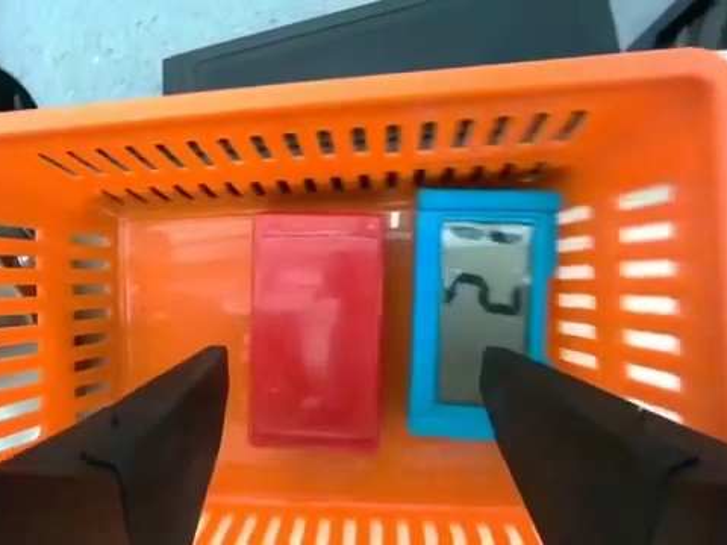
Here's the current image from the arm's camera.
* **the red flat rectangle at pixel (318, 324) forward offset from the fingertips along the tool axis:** 1 cm
